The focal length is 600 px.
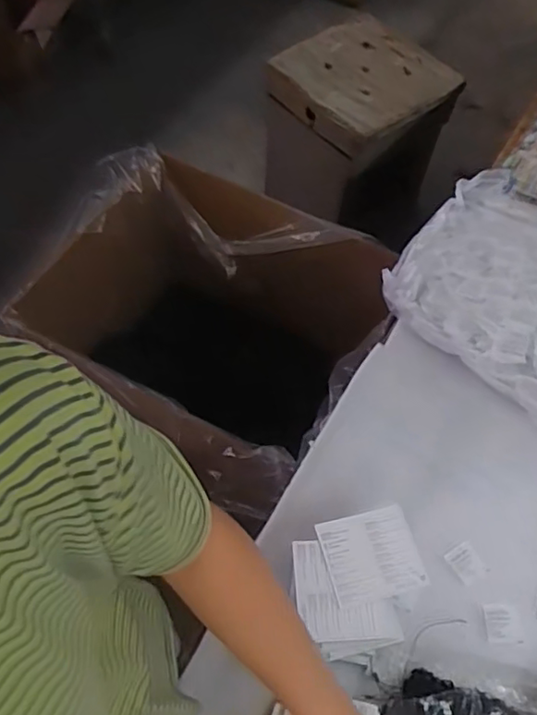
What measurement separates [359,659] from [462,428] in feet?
1.07

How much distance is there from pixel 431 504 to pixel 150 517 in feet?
1.67

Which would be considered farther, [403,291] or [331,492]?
[403,291]

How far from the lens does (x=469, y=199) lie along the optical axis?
96.6cm

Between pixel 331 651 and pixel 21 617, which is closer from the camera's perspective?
pixel 21 617

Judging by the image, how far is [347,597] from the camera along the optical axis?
62.1cm

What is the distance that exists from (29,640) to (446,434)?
64.5 cm

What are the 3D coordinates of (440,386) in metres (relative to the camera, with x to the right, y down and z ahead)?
(0.237, 0.040, 0.830)

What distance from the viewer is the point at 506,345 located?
77.8 cm

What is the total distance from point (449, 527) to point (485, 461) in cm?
10.6

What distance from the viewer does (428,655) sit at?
642mm

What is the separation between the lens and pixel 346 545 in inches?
25.50

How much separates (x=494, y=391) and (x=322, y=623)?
0.41 metres

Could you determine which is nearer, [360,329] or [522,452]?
[522,452]

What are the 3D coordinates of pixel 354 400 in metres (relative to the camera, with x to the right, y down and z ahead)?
(0.116, 0.058, 0.814)

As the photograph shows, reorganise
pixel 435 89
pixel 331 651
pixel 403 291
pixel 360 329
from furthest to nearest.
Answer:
pixel 435 89
pixel 360 329
pixel 403 291
pixel 331 651

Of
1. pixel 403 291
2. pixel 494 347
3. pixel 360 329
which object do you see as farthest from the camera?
pixel 360 329

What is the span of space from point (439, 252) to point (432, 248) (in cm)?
1.5

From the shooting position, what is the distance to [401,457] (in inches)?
30.99

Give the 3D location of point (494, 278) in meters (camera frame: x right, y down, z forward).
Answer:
(0.310, -0.108, 0.828)

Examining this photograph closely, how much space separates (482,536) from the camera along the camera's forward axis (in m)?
0.73

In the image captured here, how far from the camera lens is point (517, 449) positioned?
2.588 ft

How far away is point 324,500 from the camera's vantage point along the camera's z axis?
0.75m
